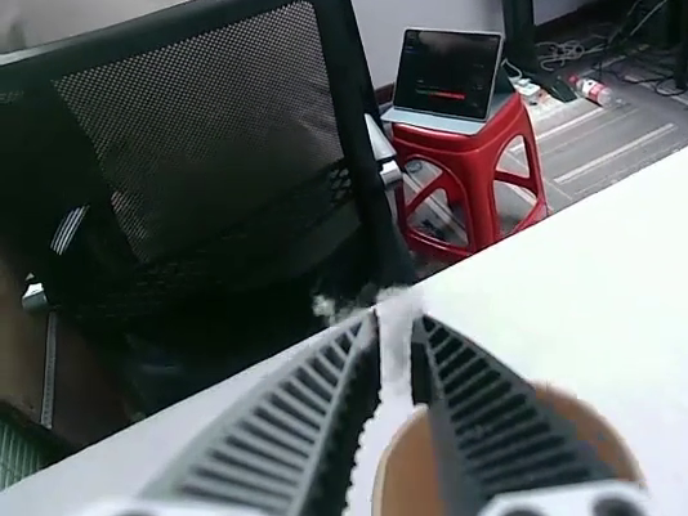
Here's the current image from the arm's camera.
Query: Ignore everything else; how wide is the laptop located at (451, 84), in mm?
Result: Something like 259 mm.
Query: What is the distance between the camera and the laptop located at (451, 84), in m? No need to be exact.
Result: It's about 1.26 m away.
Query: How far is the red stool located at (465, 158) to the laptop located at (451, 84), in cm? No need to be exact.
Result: Roughly 17 cm.
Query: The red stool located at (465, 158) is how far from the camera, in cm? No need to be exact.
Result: 122 cm or so.
